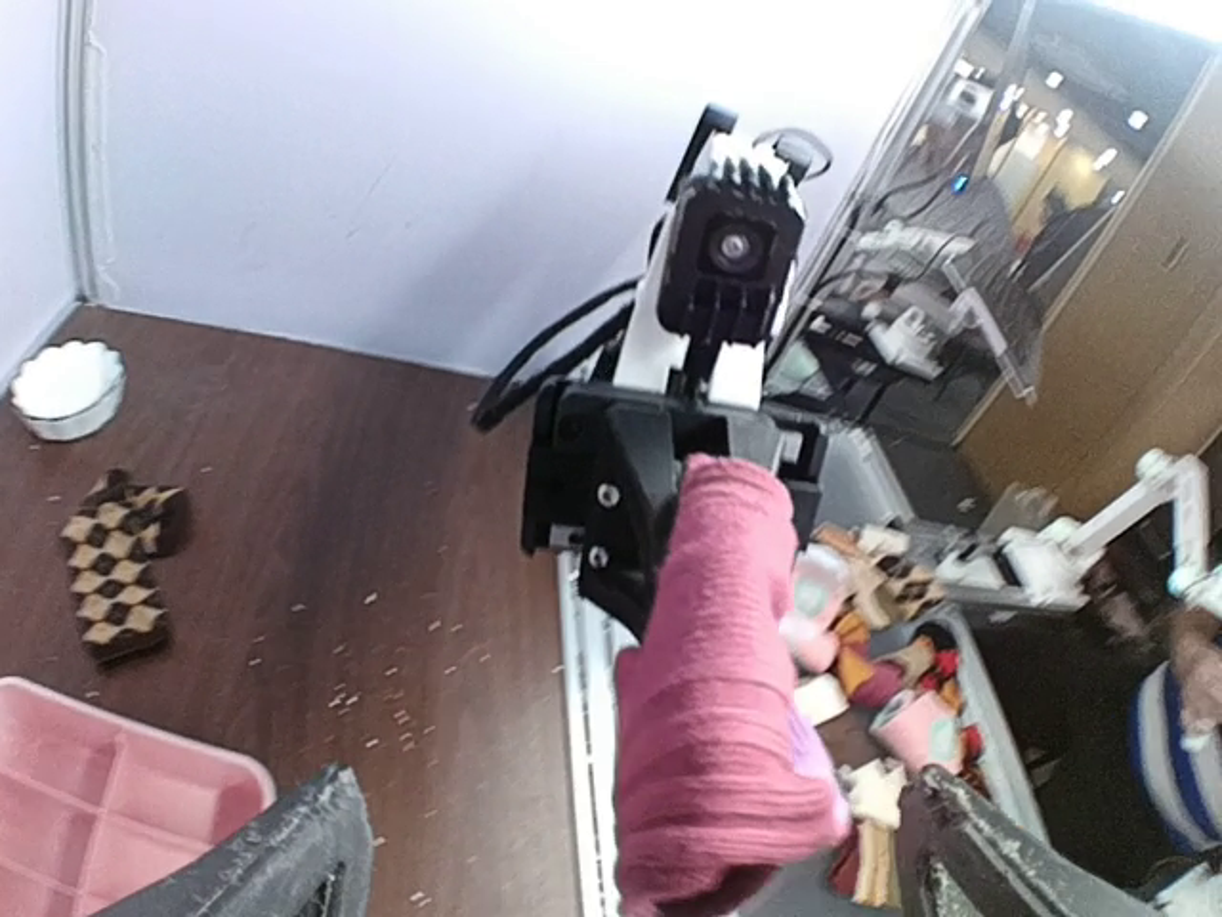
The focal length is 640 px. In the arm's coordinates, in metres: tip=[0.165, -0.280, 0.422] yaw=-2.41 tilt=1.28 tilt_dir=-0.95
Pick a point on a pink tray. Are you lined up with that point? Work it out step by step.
Pink tray: at (111, 801)
Going straight down, the gripper lands at: (634, 812)
Gap right in the picture ~ -0.240 m
Gap up in the picture ~ 0.041 m
Picture right, in the arm's axes = (cos(yaw), sin(yaw)) = (cos(-2.41), sin(-2.41)) = (-0.744, -0.668)
Picture up, in the arm's axes = (-sin(yaw), cos(yaw)) = (0.668, -0.744)
Move = gap right * picture right + gap up * picture up = -0.240 * (-0.744, -0.668) + 0.041 * (0.668, -0.744) = (0.206, 0.130) m
Goal = tip + move = (0.165, -0.280) + (0.206, 0.130) = (0.371, -0.150) m
Distance to move = sqrt(0.206**2 + 0.130**2) = 0.244 m
Lined up (within 0.02 m)? 0.244 >= 0.02, so no
